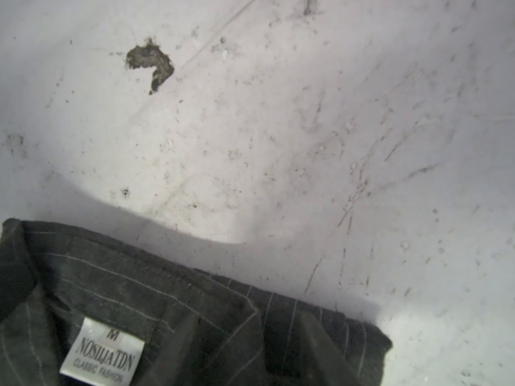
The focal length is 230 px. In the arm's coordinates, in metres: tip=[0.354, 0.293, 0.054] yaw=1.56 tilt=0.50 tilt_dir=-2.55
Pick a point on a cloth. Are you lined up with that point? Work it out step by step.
Cloth: at (103, 280)
Spot straight below the gripper: (259, 297)
Gap right in the picture ≈ -0.078 m
Gap up in the picture ≈ 0.007 m
Picture right, in the arm's axes = (cos(yaw), sin(yaw)) = (cos(1.56), sin(1.56)) = (0.011, 1.000)
Picture up, in the arm's axes = (-sin(yaw), cos(yaw)) = (-1.000, 0.011)
Move = gap right × picture right + gap up × picture up = -0.078 × (0.011, 1.000) + 0.007 × (-1.000, 0.011) = (-0.008, -0.078) m
Goal = tip + move = (0.354, 0.293) + (-0.008, -0.078) = (0.346, 0.215) m
Length of the move = √((-0.008)² + (-0.078)²) = 0.078 m
Lined up (within 0.02 m)? 0.078 ≥ 0.02, so no
